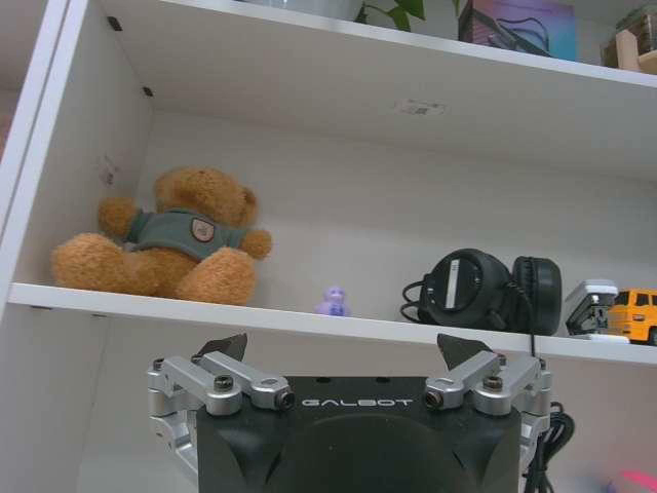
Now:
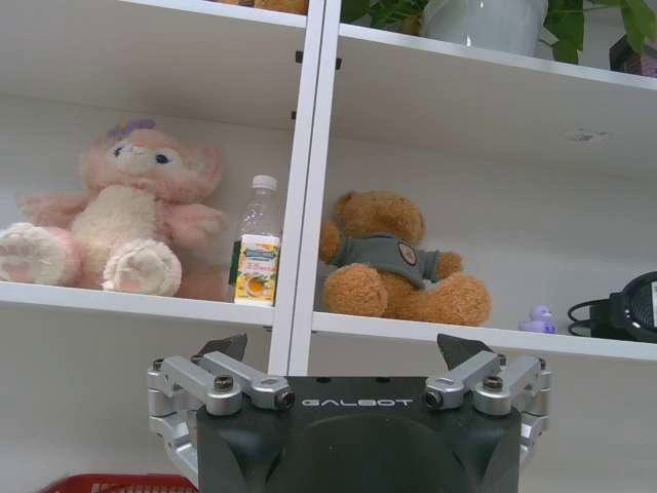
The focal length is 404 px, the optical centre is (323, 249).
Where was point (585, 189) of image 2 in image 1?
[446, 169]
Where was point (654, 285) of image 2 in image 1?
[453, 263]
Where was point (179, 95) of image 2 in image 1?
out of view
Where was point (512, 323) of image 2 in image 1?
[351, 309]
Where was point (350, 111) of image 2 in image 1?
[167, 81]
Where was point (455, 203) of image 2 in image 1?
[299, 182]
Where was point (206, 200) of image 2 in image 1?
hidden
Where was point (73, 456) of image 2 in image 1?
out of view
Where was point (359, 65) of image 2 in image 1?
[138, 25]
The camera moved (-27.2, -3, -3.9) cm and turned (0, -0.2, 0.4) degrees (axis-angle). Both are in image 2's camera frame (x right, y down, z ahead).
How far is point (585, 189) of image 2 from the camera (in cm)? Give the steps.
In image 1: (446, 169)
Lens distortion: small
Corrected for the turn = (446, 169) rotated by (0, 0.2, -0.4) degrees = (447, 168)
Disparity in x = 447 - 585 = -138 px
Pixels from centre = 447 - 323 = 124 px
Depth = (focal length * move right - pixels from centre * move ahead) / disparity = (404 * (-27.2) - 124 * (-3.9)) / (-138) = (-10988.8 - (-483.6)) / (-138) = -10505.2 / (-138) = 76.1 cm
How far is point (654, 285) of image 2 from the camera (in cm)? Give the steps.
In image 1: (453, 263)
Lens distortion: small
Corrected for the turn = (453, 263) rotated by (0, 0.2, -0.4) degrees = (455, 262)
Disparity in x = 455 - 654 = -199 px
Pixels from centre = 455 - 323 = 132 px
Depth = (focal length * move right - pixels from centre * move ahead) / disparity = (404 * (-27.2) - 132 * (-3.9)) / (-199) = (-10988.8 - (-514.8)) / (-199) = -10474 / (-199) = 52.6 cm
